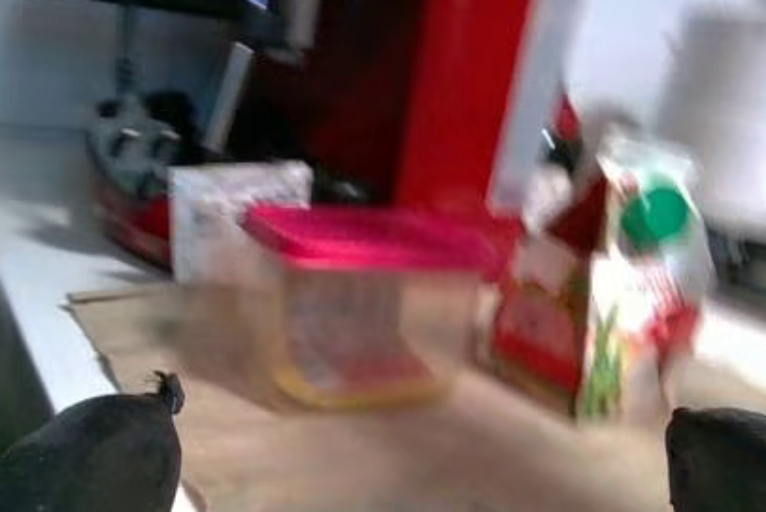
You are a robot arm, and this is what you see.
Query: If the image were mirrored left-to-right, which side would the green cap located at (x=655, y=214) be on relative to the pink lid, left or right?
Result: left
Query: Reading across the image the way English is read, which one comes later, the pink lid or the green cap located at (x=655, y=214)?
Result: the green cap
